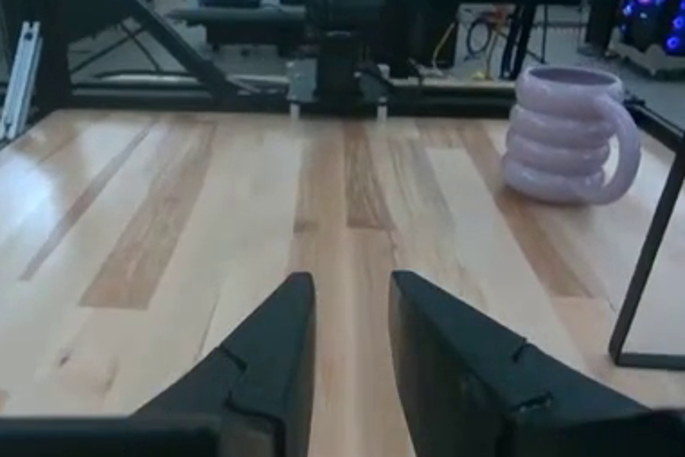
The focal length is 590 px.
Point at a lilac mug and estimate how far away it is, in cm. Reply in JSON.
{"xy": [570, 116], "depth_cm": 47.1}
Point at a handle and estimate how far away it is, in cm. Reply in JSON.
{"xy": [606, 105], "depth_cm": 45.3}
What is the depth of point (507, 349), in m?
0.072
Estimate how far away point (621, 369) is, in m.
0.328
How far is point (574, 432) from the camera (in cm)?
5.1
